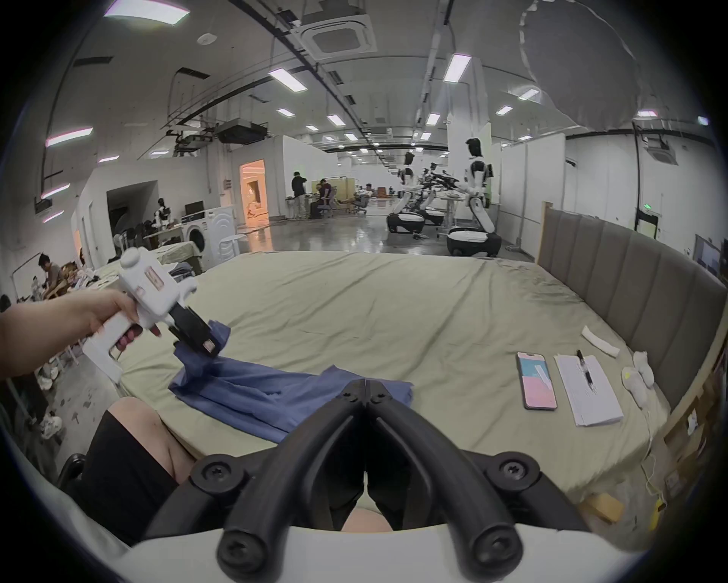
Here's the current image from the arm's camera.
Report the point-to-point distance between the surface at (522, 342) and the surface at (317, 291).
Around 68 centimetres

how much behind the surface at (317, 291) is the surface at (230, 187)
Around 579 centimetres

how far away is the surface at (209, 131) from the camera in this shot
Around 466 centimetres

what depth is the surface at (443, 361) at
Around 44 centimetres

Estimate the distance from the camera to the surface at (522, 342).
Around 46 centimetres

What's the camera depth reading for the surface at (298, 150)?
Around 681 centimetres

